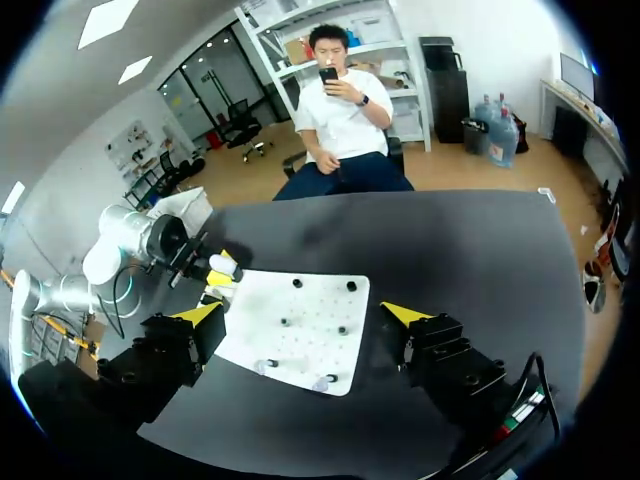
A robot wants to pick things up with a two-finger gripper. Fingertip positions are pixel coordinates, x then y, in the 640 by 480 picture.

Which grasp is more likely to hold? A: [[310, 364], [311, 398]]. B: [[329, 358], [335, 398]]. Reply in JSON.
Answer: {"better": "B", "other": "misses"}

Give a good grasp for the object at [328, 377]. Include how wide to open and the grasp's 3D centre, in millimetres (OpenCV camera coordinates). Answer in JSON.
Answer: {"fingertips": [[330, 366], [331, 391]], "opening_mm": 32, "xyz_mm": [26, 166, 200]}

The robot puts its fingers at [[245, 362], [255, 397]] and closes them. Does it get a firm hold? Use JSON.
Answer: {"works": false, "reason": "misses"}

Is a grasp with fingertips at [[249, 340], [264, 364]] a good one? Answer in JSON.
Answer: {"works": false, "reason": "finger_hits_object"}

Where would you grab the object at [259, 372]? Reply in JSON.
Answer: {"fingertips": [[252, 360], [287, 374]]}

